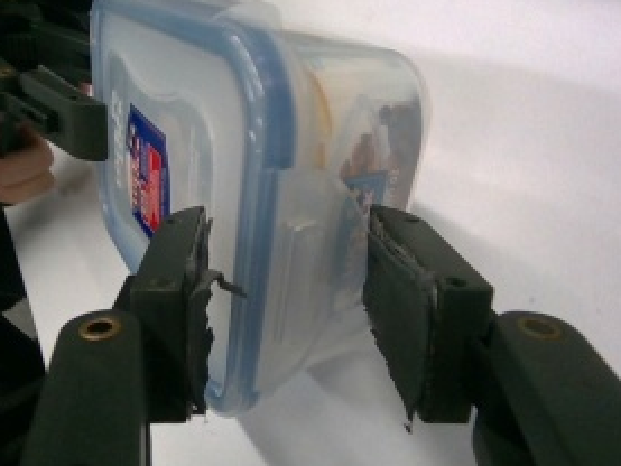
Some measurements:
What distance separates the spot at pixel x=72, y=95 from the camera? (in millimeters) Answer in JSON.
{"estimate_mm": 161}
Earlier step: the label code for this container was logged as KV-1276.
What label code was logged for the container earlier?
The logged label code was KV-1276.
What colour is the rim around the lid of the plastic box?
Blue
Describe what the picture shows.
Dark gripper jaws are around a clear plastic food box with a lid, above a white surface, with part of another gripper and a person's fingers at the left.
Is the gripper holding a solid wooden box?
No, it's a clear plastic box.
